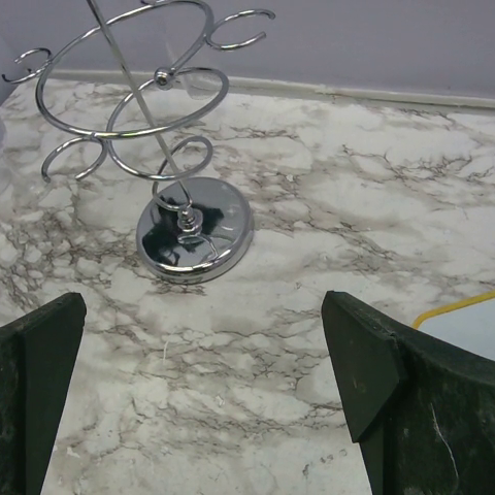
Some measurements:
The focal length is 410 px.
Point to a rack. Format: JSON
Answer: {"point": [195, 242]}
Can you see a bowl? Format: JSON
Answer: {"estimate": false}
